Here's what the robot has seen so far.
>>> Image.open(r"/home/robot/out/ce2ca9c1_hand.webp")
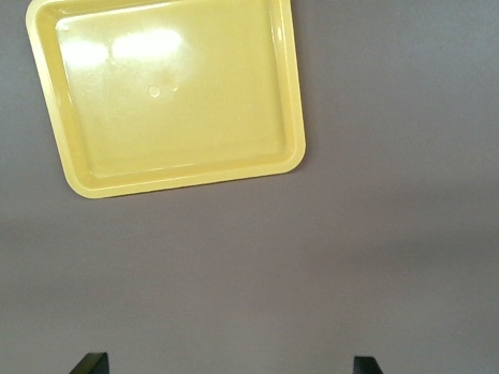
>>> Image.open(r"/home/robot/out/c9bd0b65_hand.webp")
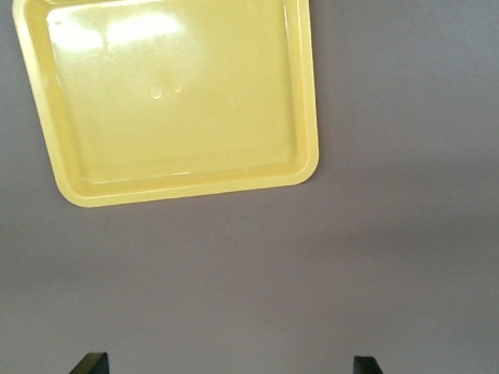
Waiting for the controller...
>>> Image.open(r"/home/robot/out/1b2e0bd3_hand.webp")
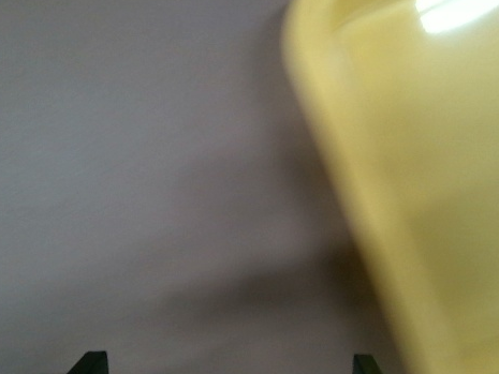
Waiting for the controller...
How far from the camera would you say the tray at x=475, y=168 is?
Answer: ~21.8 centimetres.
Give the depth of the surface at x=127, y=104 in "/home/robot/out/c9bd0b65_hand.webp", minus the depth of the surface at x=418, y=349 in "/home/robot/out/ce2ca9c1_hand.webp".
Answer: -11.4 centimetres.
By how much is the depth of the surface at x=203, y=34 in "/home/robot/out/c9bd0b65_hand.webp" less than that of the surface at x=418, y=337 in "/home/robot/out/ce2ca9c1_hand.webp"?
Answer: 12.9 centimetres.
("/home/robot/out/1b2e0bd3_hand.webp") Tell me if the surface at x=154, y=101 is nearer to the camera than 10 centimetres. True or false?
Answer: False.
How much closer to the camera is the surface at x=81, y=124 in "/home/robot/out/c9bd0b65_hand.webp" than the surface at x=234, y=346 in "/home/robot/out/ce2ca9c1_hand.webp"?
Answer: 11.4 centimetres.
